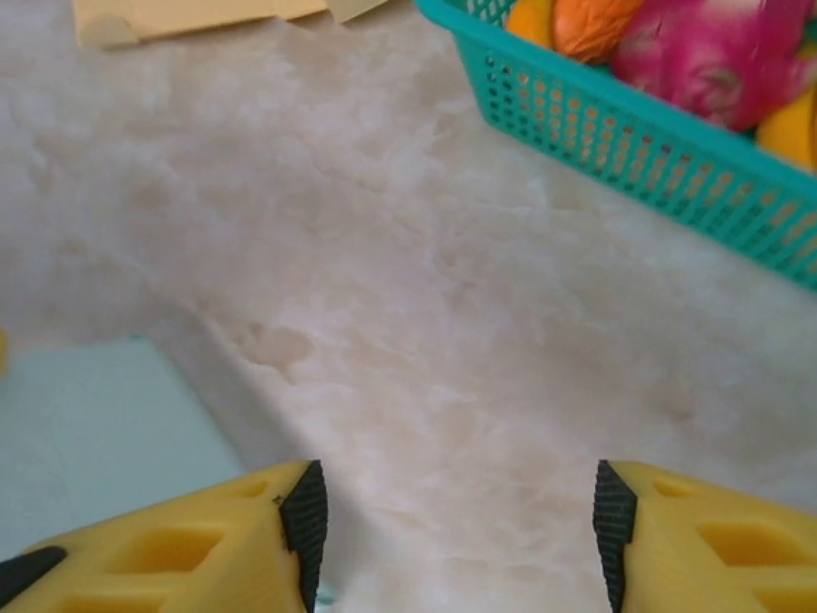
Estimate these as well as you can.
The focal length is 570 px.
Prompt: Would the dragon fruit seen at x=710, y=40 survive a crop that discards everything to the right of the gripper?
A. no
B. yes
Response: A

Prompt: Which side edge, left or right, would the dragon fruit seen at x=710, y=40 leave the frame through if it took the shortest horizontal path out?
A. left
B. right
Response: B

